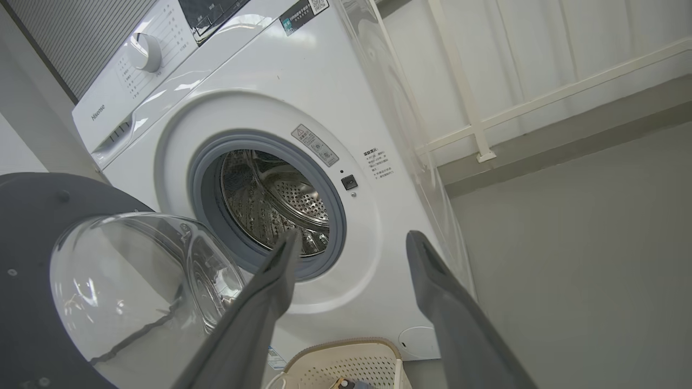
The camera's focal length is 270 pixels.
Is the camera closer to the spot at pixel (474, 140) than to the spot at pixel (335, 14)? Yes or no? no
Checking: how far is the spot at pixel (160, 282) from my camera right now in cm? 32.4 cm
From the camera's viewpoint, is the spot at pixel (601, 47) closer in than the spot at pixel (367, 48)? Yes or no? no
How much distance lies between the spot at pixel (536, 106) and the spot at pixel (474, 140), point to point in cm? 25.0 cm
